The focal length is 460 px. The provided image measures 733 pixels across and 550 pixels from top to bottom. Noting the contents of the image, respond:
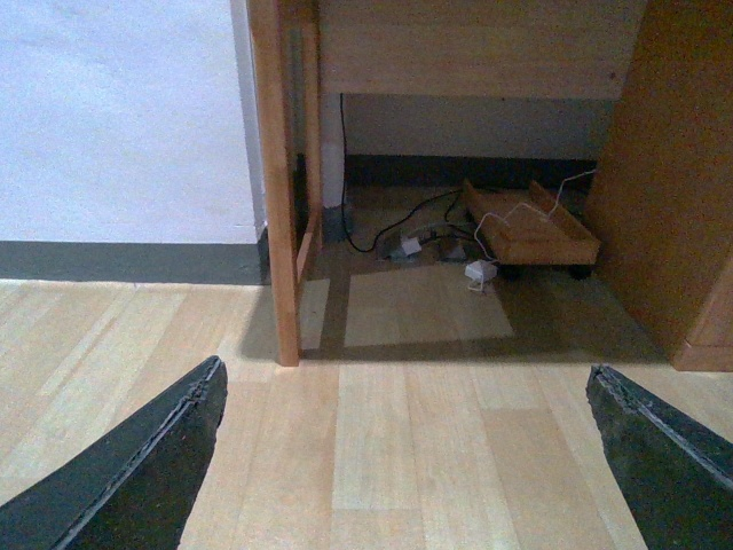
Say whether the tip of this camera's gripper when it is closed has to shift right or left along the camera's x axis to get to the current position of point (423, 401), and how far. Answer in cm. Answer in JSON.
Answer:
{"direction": "right", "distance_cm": 9.0}

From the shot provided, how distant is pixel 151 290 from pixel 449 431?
0.76 m

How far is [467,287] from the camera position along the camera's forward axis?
3.650ft

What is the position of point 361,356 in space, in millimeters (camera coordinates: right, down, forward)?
(-9, 146, 890)

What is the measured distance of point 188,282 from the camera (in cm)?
116.1

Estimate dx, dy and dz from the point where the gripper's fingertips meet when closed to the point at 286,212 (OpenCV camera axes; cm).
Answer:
(-13.2, -12.9, 61.1)

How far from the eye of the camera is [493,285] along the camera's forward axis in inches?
44.10

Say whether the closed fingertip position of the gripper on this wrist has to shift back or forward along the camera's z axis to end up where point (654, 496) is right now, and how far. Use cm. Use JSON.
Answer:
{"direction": "back", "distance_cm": 2.1}

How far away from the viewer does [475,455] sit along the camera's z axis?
2.282 feet

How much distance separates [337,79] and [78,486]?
3.719 feet

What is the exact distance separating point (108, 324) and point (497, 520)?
2.744 feet

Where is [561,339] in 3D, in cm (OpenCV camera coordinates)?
(40.7, 12.1, 94.7)

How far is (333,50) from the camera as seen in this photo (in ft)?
3.44

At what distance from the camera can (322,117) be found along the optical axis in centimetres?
112.2

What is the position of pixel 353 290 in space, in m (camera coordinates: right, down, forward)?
(-0.030, 0.021, 1.090)

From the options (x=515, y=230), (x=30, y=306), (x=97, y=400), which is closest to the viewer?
(x=97, y=400)

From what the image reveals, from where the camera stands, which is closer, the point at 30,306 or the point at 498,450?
the point at 498,450

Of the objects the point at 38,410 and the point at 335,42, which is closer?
the point at 38,410

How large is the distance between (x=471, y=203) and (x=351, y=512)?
1.04 metres

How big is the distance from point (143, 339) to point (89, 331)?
124 millimetres

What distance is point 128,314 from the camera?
0.99 metres

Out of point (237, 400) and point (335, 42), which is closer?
point (237, 400)

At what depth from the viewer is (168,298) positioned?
3.450 ft

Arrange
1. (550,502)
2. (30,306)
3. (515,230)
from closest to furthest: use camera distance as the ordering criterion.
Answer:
(550,502) → (30,306) → (515,230)

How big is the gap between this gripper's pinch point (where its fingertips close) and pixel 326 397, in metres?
0.72

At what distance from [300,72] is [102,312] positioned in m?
0.70

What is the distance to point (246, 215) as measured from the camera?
43.33 inches
